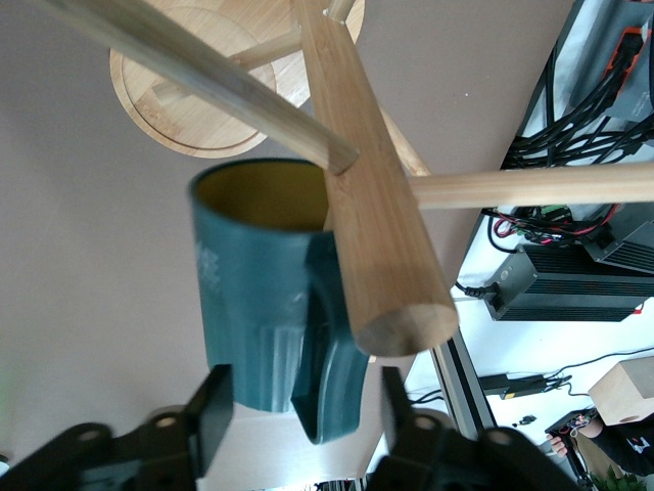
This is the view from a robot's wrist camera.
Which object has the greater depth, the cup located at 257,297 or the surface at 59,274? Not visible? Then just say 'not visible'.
The surface at 59,274 is farther.
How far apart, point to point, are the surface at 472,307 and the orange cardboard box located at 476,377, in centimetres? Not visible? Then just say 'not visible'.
not visible
